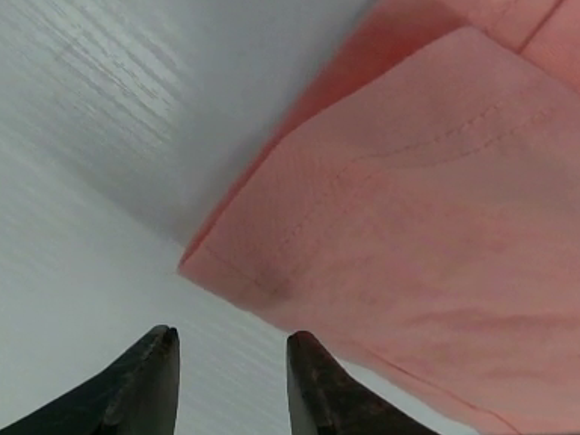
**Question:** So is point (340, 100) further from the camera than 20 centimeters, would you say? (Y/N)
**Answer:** N.

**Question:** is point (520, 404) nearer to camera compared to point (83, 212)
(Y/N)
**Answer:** N.

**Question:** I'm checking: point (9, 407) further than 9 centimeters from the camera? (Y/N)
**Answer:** Y.

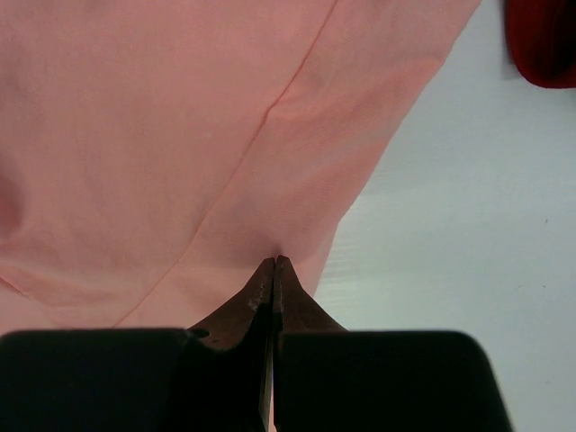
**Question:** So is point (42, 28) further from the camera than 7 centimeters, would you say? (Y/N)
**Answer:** Y.

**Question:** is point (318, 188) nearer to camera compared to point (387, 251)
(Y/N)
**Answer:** Y.

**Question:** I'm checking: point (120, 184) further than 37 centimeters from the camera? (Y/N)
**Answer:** N.

